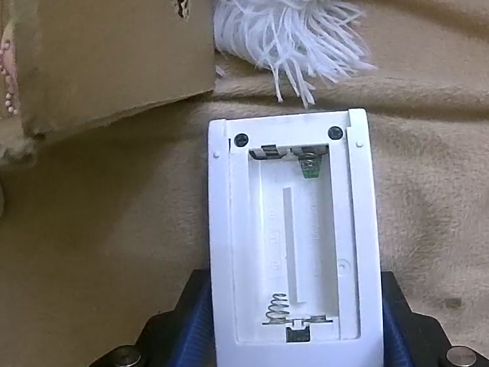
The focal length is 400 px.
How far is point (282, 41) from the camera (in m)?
0.112
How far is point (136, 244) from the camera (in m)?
0.115
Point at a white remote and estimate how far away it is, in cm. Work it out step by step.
Pixel: (294, 233)
Edge pixels: (214, 321), (381, 312)
Apparent size = √((381 − 214)² + (321 − 312)²) = 167 px
True size ≈ 4.3 cm
Depth = focal length × true size ÷ apparent size = 400 × 4.3 ÷ 167 = 10.3 cm
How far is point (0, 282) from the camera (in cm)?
11.4
